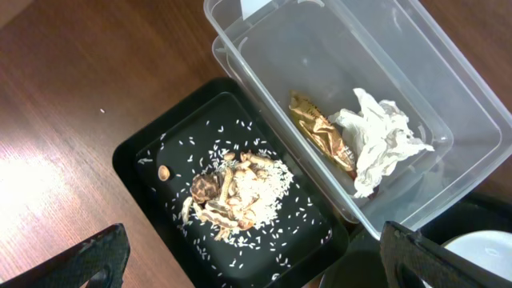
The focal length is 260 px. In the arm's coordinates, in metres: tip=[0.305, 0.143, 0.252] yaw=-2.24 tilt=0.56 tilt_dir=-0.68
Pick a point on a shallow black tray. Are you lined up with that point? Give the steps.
Shallow black tray: at (218, 106)
Where the gripper would land: (255, 188)
Error right in the picture ~ -0.053 m
Error up in the picture ~ 0.112 m
Picture right, in the arm's axes = (cos(yaw), sin(yaw)) = (cos(-2.24), sin(-2.24)) = (-0.620, -0.784)
Picture up, in the arm's axes = (-sin(yaw), cos(yaw)) = (0.784, -0.620)
Move = error right * picture right + error up * picture up = -0.053 * (-0.620, -0.784) + 0.112 * (0.784, -0.620) = (0.121, -0.028) m
New position = tip + move = (0.305, 0.143) + (0.121, -0.028) = (0.426, 0.115) m
Distance to move = sqrt(0.121**2 + (-0.028)**2) = 0.124 m
Lined up (within 0.02 m)? 0.124 >= 0.02, so no
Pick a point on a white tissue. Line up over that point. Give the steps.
White tissue: at (382, 143)
Where the gripper would land: (255, 188)
Error right in the picture ~ 0.153 m
Error up in the picture ~ 0.058 m
Picture right, in the arm's axes = (cos(yaw), sin(yaw)) = (cos(-2.24), sin(-2.24)) = (-0.620, -0.784)
Picture up, in the arm's axes = (-sin(yaw), cos(yaw)) = (0.784, -0.620)
Move = error right * picture right + error up * picture up = 0.153 * (-0.620, -0.784) + 0.058 * (0.784, -0.620) = (-0.049, -0.156) m
New position = tip + move = (0.305, 0.143) + (-0.049, -0.156) = (0.256, -0.013) m
Distance to move = sqrt((-0.049)**2 + (-0.156)**2) = 0.164 m
Lined up before the move (within 0.02 m)? 0.164 >= 0.02, so no
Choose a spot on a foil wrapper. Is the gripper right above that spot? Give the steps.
Foil wrapper: at (314, 125)
Where the gripper would land: (255, 188)
Error right in the picture ~ 0.075 m
Error up in the picture ~ 0.082 m
Picture right, in the arm's axes = (cos(yaw), sin(yaw)) = (cos(-2.24), sin(-2.24)) = (-0.620, -0.784)
Picture up, in the arm's axes = (-sin(yaw), cos(yaw)) = (0.784, -0.620)
Move = error right * picture right + error up * picture up = 0.075 * (-0.620, -0.784) + 0.082 * (0.784, -0.620) = (0.018, -0.110) m
New position = tip + move = (0.305, 0.143) + (0.018, -0.110) = (0.323, 0.033) m
Distance to move = sqrt(0.018**2 + (-0.110)**2) = 0.111 m
Lined up (within 0.02 m)? 0.111 >= 0.02, so no
